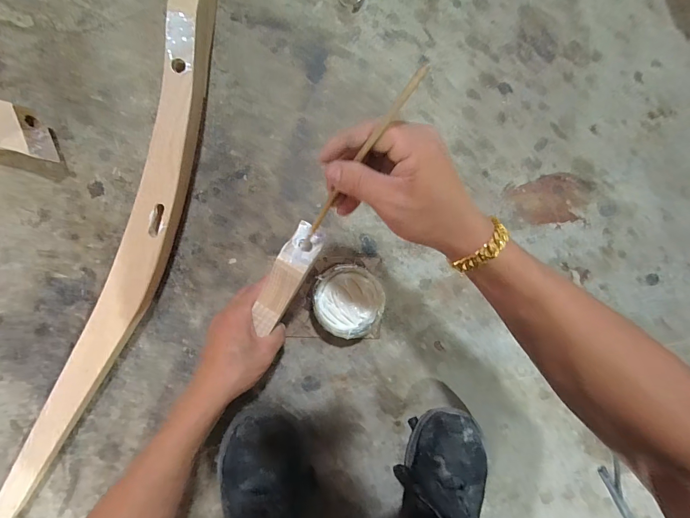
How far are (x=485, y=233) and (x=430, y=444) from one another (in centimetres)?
29.8

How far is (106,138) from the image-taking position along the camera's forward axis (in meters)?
0.43

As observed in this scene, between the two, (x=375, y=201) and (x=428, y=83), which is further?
(x=428, y=83)

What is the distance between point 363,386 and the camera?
0.45 m

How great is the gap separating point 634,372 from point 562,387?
4.6 centimetres

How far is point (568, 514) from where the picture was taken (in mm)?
457

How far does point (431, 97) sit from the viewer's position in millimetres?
454

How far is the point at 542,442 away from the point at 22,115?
0.74 meters

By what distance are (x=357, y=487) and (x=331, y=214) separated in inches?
14.01

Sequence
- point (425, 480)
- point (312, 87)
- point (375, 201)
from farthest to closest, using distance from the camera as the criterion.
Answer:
1. point (312, 87)
2. point (425, 480)
3. point (375, 201)

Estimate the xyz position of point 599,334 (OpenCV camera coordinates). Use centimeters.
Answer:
(17.0, 5.0, 23.2)

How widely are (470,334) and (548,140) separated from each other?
276 mm

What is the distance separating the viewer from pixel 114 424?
436mm

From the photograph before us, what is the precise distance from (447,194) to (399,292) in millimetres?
238

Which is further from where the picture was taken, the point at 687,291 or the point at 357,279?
the point at 687,291

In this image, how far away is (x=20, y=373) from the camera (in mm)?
428

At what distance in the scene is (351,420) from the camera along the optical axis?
449mm

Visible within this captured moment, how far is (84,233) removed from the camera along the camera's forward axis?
43.3 cm

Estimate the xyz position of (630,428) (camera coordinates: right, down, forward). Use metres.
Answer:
(0.185, 0.110, 0.225)

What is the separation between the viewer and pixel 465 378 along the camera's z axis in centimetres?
45.4

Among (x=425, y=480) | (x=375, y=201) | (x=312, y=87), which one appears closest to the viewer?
(x=375, y=201)

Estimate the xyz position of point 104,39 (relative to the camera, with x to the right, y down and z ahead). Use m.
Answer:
(-0.304, -0.277, 0.439)
